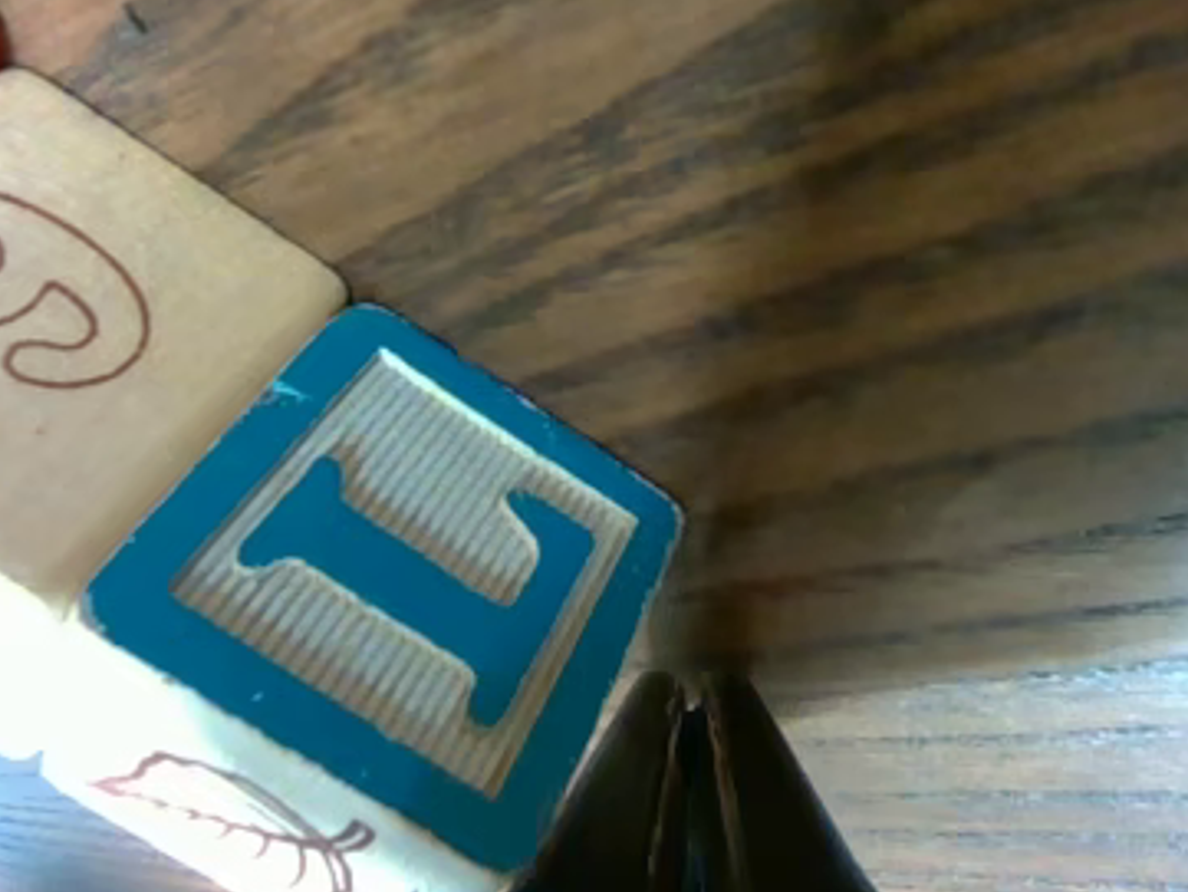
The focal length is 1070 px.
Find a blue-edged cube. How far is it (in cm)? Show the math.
Location: (360, 617)
Edges: (157, 511), (578, 756)
Span in the image = √((578 − 157)² + (756 − 511)²) = 487 px
True span ≈ 2.9 cm
Distance = focal length × true span ÷ span in the image = 1070 × 2.9 ÷ 487 = 6.4 cm
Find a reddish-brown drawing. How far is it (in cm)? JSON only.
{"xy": [172, 781], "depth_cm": 6.8}
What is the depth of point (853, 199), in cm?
6.1
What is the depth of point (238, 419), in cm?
6.8
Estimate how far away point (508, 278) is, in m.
0.074
